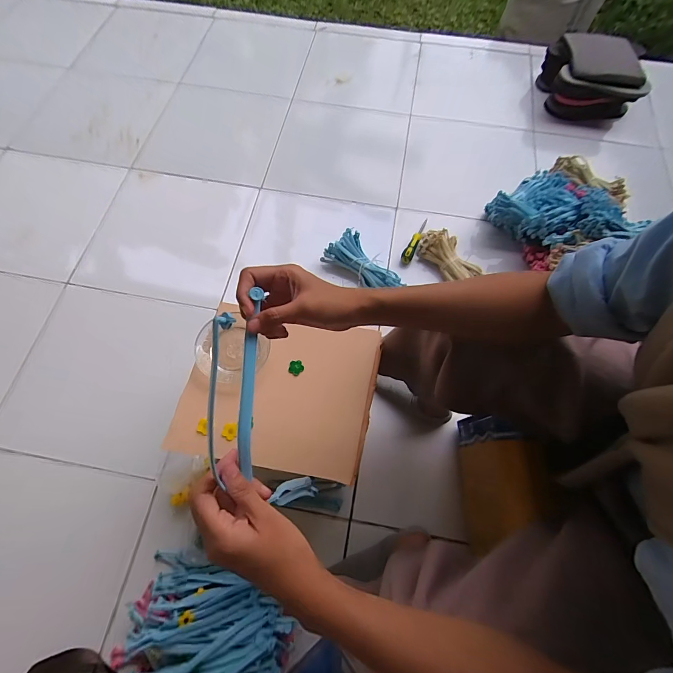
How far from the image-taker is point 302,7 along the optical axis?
65.51 inches

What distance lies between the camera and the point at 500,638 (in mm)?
261

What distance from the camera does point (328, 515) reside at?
26.84 inches

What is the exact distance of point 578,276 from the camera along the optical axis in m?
0.295

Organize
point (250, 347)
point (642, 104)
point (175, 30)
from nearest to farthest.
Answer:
1. point (250, 347)
2. point (642, 104)
3. point (175, 30)

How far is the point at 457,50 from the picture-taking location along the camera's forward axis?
3.776 feet

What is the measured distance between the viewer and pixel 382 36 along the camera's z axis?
119.2cm

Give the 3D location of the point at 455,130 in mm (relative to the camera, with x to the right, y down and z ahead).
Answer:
(365, -629, 1046)

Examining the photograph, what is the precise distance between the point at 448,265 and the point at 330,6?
1.623 meters

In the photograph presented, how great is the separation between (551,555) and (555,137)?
3.905 feet

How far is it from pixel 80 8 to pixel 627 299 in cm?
201.1

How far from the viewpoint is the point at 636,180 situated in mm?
1126

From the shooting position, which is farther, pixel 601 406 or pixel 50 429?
pixel 50 429

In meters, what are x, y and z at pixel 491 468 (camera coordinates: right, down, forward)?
(0.254, 0.217, 0.562)

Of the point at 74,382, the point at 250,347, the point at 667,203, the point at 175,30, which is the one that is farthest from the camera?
the point at 175,30

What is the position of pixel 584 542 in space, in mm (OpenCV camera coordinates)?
(266, 221, 367)

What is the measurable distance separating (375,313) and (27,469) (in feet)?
2.698

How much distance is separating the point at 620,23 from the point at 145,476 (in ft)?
7.665

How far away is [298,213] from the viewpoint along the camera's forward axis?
123.0cm

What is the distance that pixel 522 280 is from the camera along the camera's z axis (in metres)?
0.344

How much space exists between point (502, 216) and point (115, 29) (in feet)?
4.872

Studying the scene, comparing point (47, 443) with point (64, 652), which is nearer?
point (64, 652)

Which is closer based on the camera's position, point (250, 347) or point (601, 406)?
point (250, 347)
